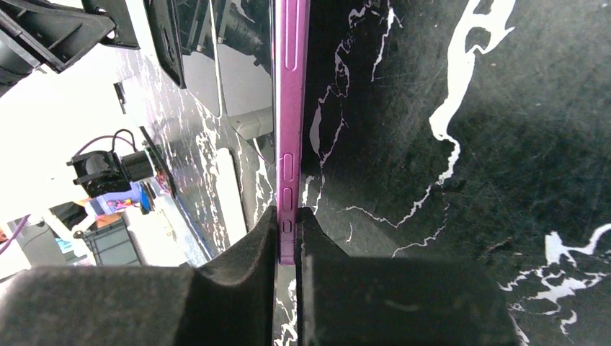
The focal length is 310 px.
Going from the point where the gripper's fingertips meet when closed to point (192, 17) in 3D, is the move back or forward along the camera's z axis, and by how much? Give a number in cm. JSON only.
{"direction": "forward", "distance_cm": 6.7}

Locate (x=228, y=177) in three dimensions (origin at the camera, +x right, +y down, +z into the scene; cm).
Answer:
(-7.2, 0.1, 29.3)

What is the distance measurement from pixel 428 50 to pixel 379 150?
0.043m

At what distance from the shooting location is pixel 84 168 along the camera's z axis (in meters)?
0.602

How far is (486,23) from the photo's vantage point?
0.079 m

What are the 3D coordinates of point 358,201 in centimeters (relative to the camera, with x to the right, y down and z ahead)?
(2.5, 1.2, 14.9)

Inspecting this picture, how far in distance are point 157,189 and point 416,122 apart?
3.197ft

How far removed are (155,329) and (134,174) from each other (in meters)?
0.705

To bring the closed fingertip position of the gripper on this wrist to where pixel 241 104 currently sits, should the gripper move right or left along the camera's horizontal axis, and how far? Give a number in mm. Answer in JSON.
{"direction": "left", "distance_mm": 35}

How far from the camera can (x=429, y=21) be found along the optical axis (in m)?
0.091

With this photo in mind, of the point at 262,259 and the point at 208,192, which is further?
the point at 208,192

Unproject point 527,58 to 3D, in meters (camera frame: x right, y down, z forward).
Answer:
(0.054, -0.028, 0.075)

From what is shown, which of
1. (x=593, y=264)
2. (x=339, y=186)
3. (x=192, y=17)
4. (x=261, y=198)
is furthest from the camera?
(x=261, y=198)

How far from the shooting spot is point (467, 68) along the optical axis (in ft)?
0.285

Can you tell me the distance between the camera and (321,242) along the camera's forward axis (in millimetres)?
99

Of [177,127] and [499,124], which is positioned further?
[177,127]

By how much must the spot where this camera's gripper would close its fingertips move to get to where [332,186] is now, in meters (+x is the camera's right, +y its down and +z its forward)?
(0.022, -0.012, 0.014)

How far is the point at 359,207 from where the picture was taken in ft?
0.494

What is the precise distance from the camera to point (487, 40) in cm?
8.0

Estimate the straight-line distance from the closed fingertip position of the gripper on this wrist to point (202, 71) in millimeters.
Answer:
148

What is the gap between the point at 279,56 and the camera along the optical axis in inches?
3.71

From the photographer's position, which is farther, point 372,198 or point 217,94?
point 217,94

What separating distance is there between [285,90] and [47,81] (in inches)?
34.67

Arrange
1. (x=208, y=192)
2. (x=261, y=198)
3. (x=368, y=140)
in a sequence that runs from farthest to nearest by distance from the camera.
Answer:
1. (x=208, y=192)
2. (x=261, y=198)
3. (x=368, y=140)

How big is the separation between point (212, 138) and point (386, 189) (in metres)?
0.215

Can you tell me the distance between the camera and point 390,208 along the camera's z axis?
0.437ft

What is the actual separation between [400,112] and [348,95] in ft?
0.088
